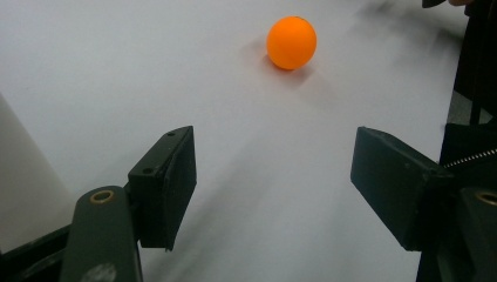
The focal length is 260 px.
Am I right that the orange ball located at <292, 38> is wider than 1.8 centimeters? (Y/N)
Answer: Y
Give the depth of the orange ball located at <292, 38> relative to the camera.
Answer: Estimated at 18.9 centimeters.
